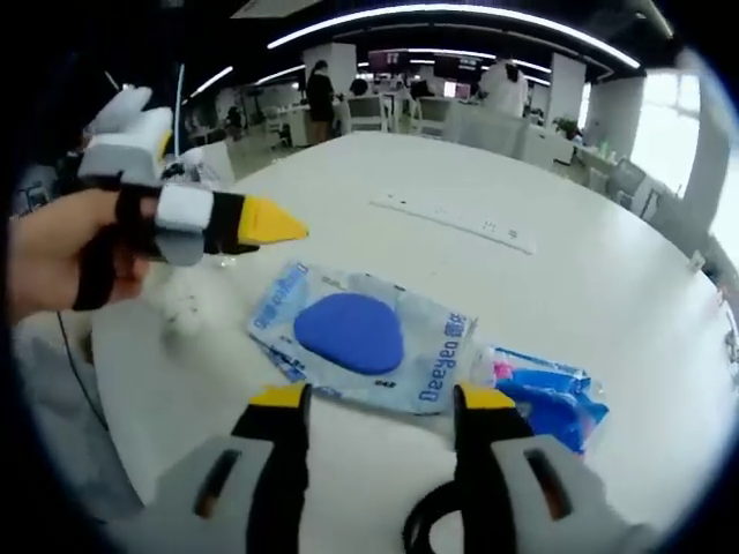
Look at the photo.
Guess how far the blue pack at x=549, y=397 is from the lens.

14.5cm.

So how far away from us is pixel x=497, y=301 in this picture?

25.5cm.

What depth would a depth sensor at the camera report for the wipes packet at x=358, y=335?

21.2cm.

Give me the range from the camera to pixel x=544, y=319.

23.3cm.

